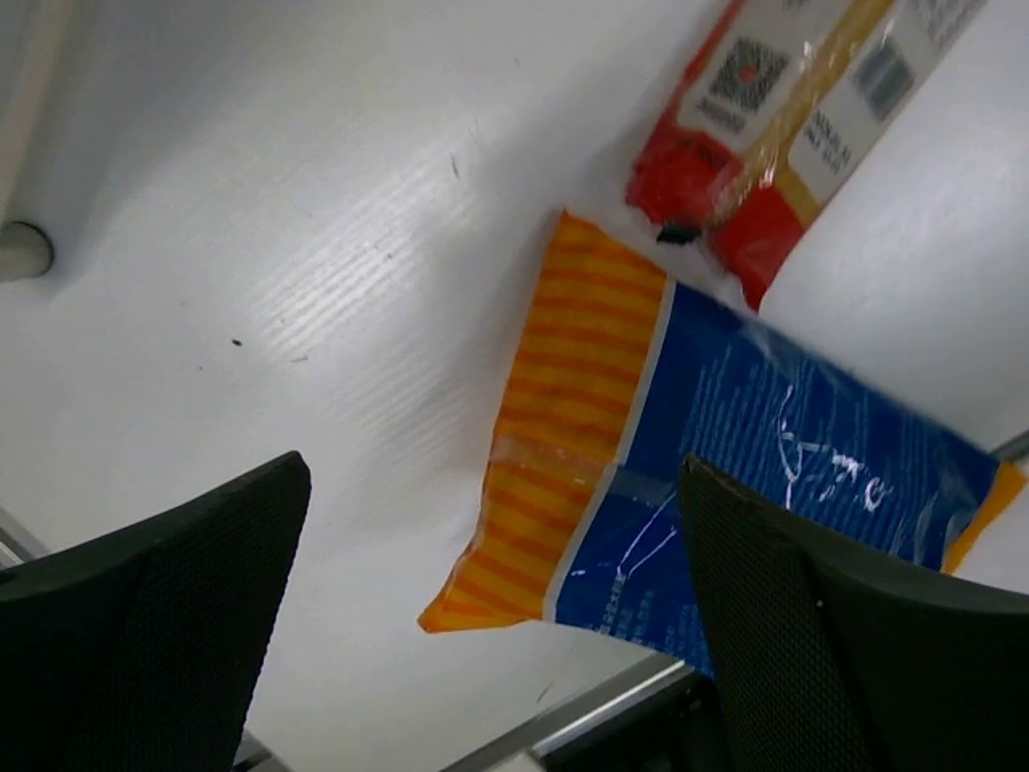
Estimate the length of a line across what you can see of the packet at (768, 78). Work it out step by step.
Actual size ≈ 7.9 cm
Endpoints: (711, 36), (867, 152)
Apparent size = √((867 − 711)² + (152 − 36)²) = 194 px
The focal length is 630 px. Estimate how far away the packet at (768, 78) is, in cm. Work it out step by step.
Distance from the camera = focal length × actual size / apparent size = 630 × 7.9 / 194 = 25.7 cm
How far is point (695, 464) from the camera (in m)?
0.137
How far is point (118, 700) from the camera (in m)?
0.078
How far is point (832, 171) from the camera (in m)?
0.255
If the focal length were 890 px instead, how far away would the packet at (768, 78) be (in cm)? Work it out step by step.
Distance from the camera = focal length × actual size / apparent size = 890 × 7.9 / 194 = 36.2 cm
